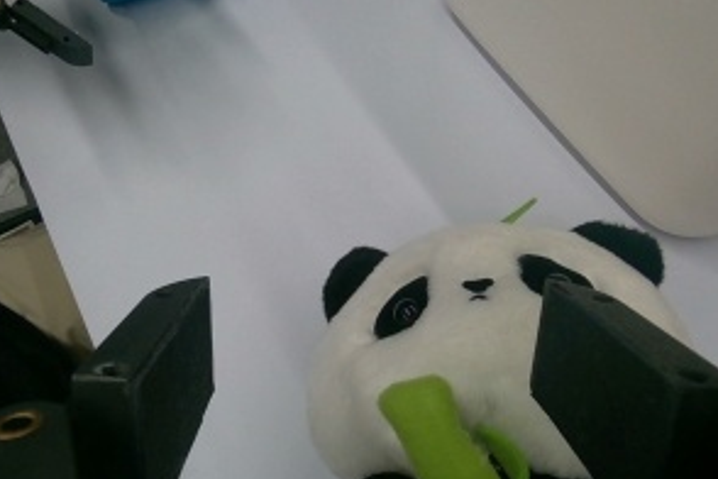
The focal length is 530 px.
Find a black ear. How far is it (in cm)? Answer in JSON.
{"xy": [626, 243], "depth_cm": 20.7}
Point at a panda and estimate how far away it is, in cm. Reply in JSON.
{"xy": [431, 304], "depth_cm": 17.7}
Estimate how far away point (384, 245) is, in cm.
30.0
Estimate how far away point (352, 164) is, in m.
0.33
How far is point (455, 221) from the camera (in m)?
0.30
